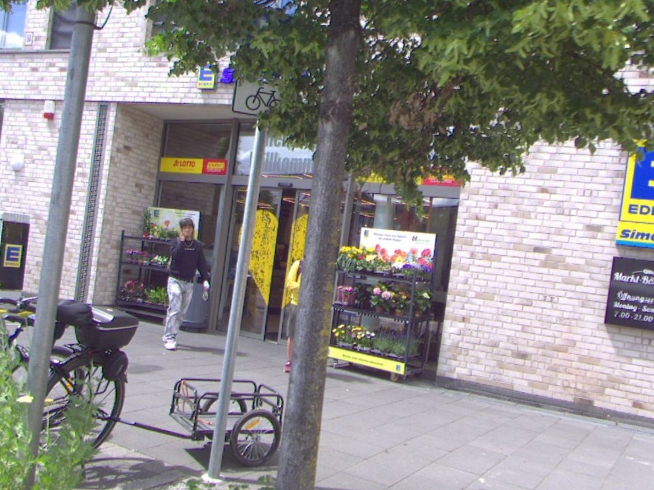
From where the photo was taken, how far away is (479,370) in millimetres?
8461

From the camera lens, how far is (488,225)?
860 centimetres

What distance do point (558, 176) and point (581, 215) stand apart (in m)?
0.55

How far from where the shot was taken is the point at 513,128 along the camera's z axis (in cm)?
316

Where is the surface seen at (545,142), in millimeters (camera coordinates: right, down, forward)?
(949, -430, 2826)

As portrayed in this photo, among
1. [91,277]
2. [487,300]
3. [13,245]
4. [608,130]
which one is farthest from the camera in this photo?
[91,277]

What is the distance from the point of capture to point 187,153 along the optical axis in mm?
13177

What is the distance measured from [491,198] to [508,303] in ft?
4.42

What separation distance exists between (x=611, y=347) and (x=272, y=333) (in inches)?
251

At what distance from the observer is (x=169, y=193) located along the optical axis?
1298 centimetres

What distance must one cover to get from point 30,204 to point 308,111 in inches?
412

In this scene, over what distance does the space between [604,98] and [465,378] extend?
662 cm

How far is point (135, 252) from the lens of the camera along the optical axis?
11.8 meters

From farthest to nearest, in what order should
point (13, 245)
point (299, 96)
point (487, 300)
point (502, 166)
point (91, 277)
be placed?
1. point (91, 277)
2. point (13, 245)
3. point (487, 300)
4. point (299, 96)
5. point (502, 166)

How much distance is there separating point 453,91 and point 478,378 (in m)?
6.86

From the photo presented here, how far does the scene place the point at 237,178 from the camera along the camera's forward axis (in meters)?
11.5

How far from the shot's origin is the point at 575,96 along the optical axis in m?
2.19

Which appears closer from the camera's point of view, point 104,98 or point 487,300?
point 487,300

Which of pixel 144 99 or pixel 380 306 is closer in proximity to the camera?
pixel 380 306

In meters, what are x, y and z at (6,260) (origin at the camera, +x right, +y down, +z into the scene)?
(-5.17, 0.24, 10.71)

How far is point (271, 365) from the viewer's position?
8.82 metres

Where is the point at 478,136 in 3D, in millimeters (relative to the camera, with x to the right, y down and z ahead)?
(881, -603, 3788)
